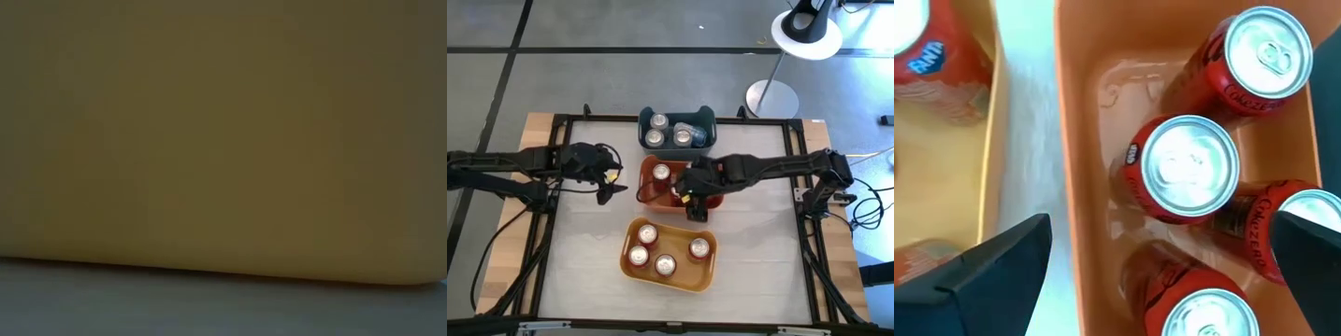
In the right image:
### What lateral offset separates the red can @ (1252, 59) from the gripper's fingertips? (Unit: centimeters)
right 5.5

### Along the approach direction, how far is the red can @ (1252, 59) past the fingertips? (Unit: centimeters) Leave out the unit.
9.4

